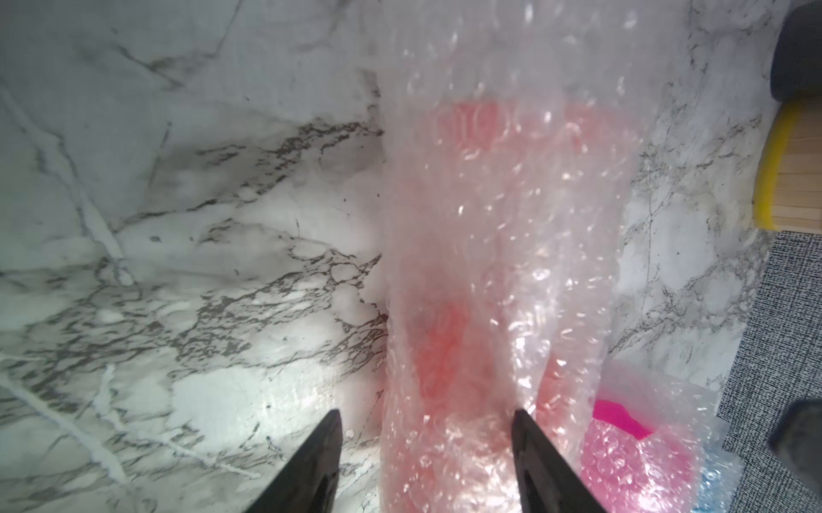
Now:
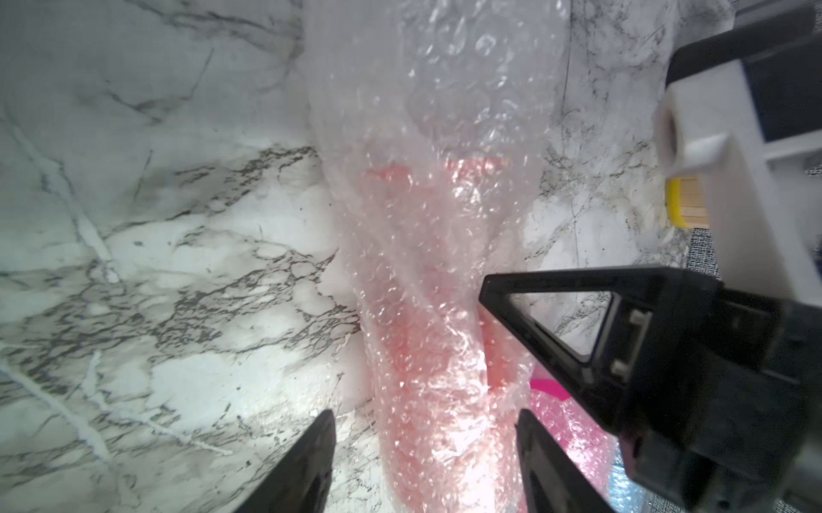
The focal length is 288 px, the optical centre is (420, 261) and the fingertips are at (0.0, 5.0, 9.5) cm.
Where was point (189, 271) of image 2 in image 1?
[214, 273]
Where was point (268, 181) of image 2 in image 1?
[308, 164]
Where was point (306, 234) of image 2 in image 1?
[350, 230]
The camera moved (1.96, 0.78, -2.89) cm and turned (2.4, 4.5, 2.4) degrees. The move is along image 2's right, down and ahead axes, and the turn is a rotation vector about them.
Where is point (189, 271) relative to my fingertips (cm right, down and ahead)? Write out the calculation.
In image 1: (214, 273)
Lens distortion: small
Without the rotation = (214, 273) rotated by (-2.4, -4.5, -2.4) degrees = (178, 296)
Shift in y = 296 - 271 = 25 px
Pixels from centre = 296 - 261 = 35 px
Depth = (focal length * move down - pixels from centre * move ahead) / shift = (288 * 0.78 - 35 * (-2.89)) / 25 = (224.64 - (-101.15)) / 25 = 325.79 / 25 = 13.0 cm
Right of the camera = (x - centre x) * depth / focal length = (189 - 420) * 13.0 / 288 = -10.4 cm
Down from the camera = (y - centre y) * depth / focal length = (271 - 261) * 13.0 / 288 = 0.5 cm
From the fingertips = (right, down, depth) - fingertips = (-10.4, 0.5, 13.0) - (0.0, 5.0, 9.5) = (-10.4, -4.5, 3.5) cm
If I closed now, would that point be between the fingertips? no
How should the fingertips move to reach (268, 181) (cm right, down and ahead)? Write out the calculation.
In image 1: (308, 164)
Lens distortion: small
Without the rotation = (308, 164) rotated by (-2.4, -4.5, -2.4) degrees = (279, 179)
Shift in x = 279 - 268 = 11 px
Pixels from centre = 279 - 420 = -141 px
Depth = (focal length * move right - pixels from centre * move ahead) / shift = (288 * 1.96 - (-141) * (-2.89)) / 11 = (564.48 - 407.49) / 11 = 156.99 / 11 = 14.3 cm
Right of the camera ≈ -7.6 cm
Down from the camera ≈ -3.8 cm
From the fingertips = (right, down, depth) - fingertips = (-7.6, -3.8, 14.3) - (0.0, 5.0, 9.5) = (-7.6, -8.8, 4.8) cm
If I closed now, would that point be between the fingertips? no
